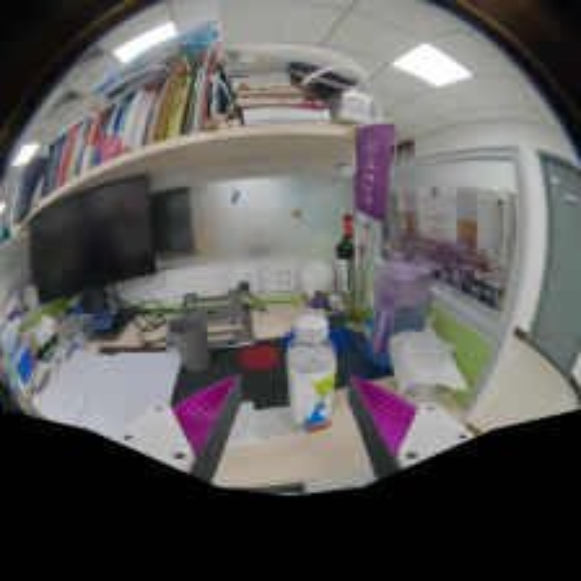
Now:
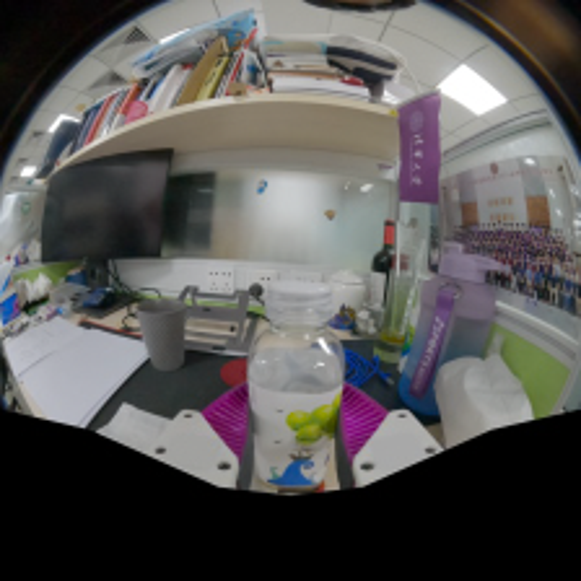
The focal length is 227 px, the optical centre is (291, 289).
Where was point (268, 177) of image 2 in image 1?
[240, 187]
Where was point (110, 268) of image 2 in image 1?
[109, 291]
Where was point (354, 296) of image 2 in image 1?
[324, 282]
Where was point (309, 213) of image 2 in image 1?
[279, 215]
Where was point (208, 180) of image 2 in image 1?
[184, 195]
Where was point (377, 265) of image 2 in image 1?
[340, 253]
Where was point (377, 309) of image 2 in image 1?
[344, 291]
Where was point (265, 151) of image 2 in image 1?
[234, 164]
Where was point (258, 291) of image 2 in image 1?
[246, 287]
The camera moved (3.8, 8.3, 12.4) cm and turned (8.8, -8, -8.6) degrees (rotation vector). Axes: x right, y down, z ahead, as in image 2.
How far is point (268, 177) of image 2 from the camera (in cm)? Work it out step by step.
Match in image 1: (240, 187)
Lens distortion: too large to triangulate
Estimated depth ≈ 56.9 cm
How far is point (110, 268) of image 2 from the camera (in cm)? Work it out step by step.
Match in image 1: (109, 291)
Lens distortion: too large to triangulate
Estimated depth ≈ 57.6 cm
